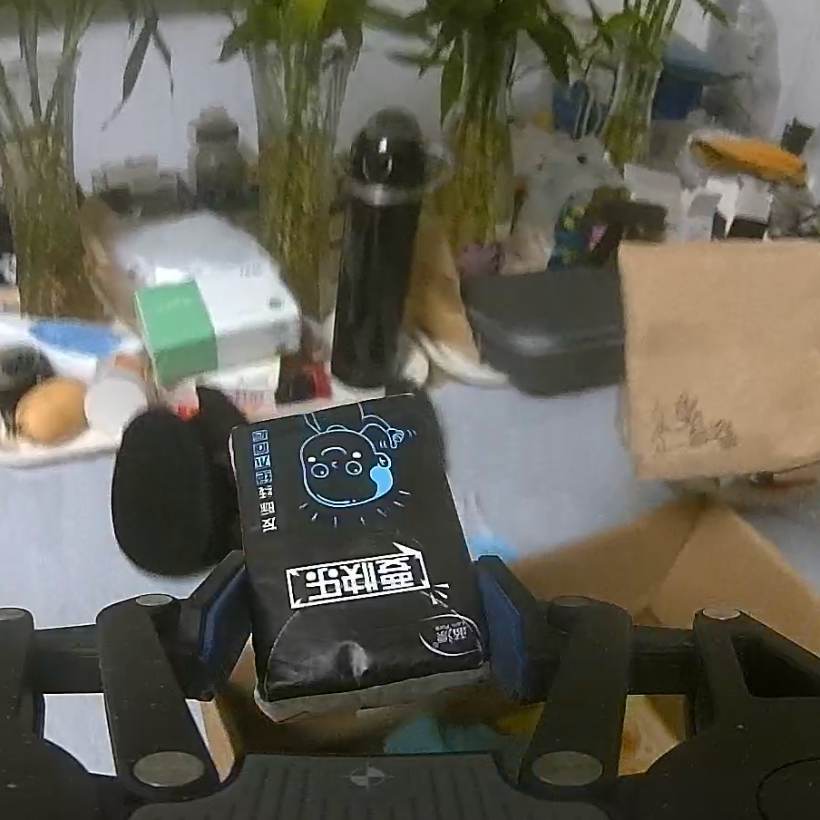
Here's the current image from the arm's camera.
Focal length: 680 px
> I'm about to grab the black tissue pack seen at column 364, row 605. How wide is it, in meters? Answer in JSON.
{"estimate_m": 0.045}
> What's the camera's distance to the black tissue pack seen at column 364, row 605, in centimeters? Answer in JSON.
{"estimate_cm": 12.8}
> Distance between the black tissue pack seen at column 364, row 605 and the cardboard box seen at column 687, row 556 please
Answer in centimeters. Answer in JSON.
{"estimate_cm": 26.5}
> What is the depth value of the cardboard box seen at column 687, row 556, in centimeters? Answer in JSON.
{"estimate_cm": 32.6}
